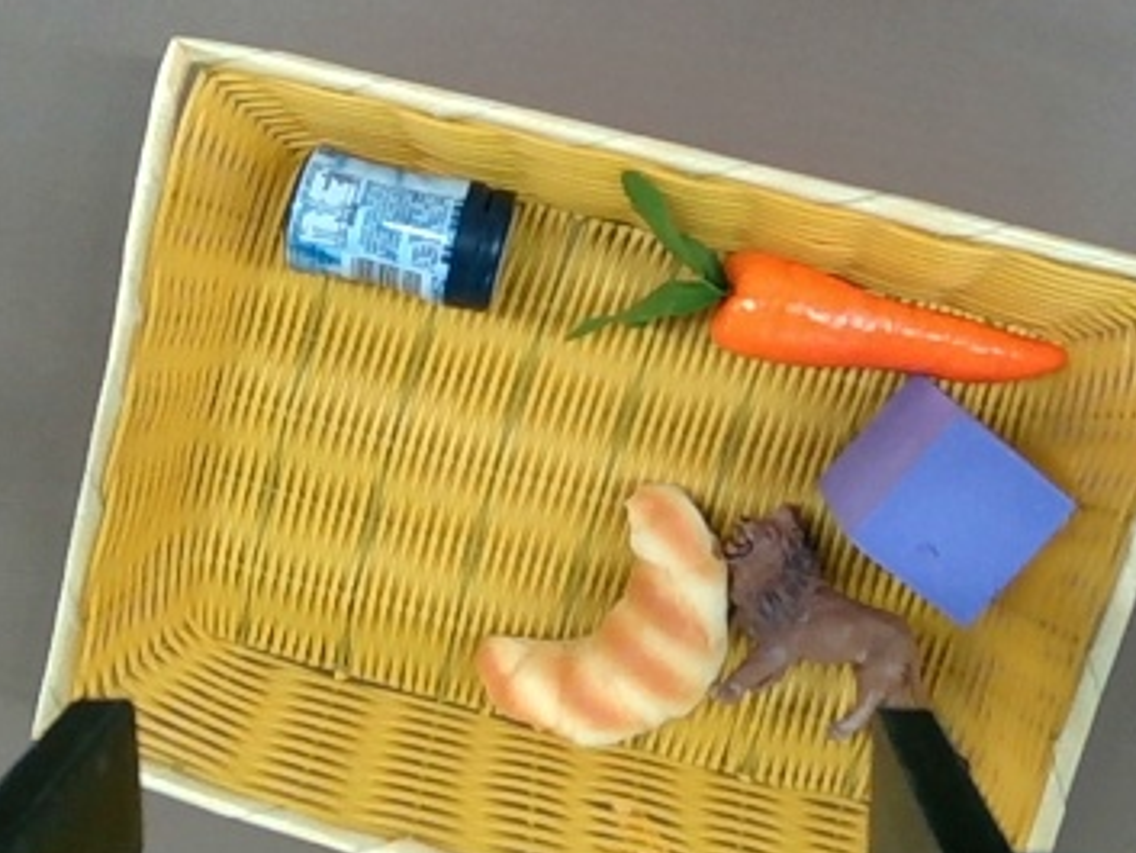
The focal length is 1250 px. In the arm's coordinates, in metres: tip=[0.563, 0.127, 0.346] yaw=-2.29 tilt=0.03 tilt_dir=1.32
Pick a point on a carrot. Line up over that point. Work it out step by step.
Carrot: pixel (780, 310)
Going straight down, the gripper lands at: (591, 322)
Error right in the picture ≈ 0.071 m
Error up in the picture ≈ 0.009 m
Picture right, in the arm's axes = (cos(yaw), sin(yaw)) = (cos(-2.29), sin(-2.29)) = (-0.659, -0.752)
Picture up, in the arm's axes = (-sin(yaw), cos(yaw)) = (0.752, -0.659)
Move = error right × picture right + error up × picture up = 0.071 × (-0.659, -0.752) + 0.009 × (0.752, -0.659) = (-0.040, -0.059) m
New position = tip + move = (0.563, 0.127) + (-0.040, -0.059) = (0.523, 0.068) m
Distance to move = √((-0.040)² + (-0.059)²) = 0.071 m
Lined up to begin with (within 0.02 m)? 0.071 ≥ 0.02, so no
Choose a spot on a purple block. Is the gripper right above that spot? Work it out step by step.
Purple block: pixel (925, 487)
Going straight down, the gripper lands at: (591, 322)
Error right in the picture ≈ 0.120 m
Error up in the picture ≈ -0.050 m
Picture right, in the arm's axes = (cos(yaw), sin(yaw)) = (cos(-2.29), sin(-2.29)) = (-0.659, -0.752)
Picture up, in the arm's axes = (-sin(yaw), cos(yaw)) = (0.752, -0.659)
Move = error right × picture right + error up × picture up = 0.120 × (-0.659, -0.752) + (-0.050) × (0.752, -0.659) = (-0.117, -0.057) m
New position = tip + move = (0.563, 0.127) + (-0.117, -0.057) = (0.446, 0.070) m
Distance to move = √((-0.117)² + (-0.057)²) = 0.130 m
Lined up (within 0.02 m)? 0.130 ≥ 0.02, so no
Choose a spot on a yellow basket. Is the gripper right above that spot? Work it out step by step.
Yellow basket: pixel (345, 484)
Going straight down, the gripper lands at: (591, 322)
Error right in the picture ≈ -0.103 m
Error up in the picture ≈ -0.069 m
Picture right, in the arm's axes = (cos(yaw), sin(yaw)) = (cos(-2.29), sin(-2.29)) = (-0.659, -0.752)
Picture up, in the arm's axes = (-sin(yaw), cos(yaw)) = (0.752, -0.659)
Move = error right × picture right + error up × picture up = -0.103 × (-0.659, -0.752) + (-0.069) × (0.752, -0.659) = (0.016, 0.123) m
New position = tip + move = (0.563, 0.127) + (0.016, 0.123) = (0.579, 0.250) m
Distance to move = √(0.016² + 0.123²) = 0.124 m
Lined up (within 0.02 m)? 0.124 ≥ 0.02, so no
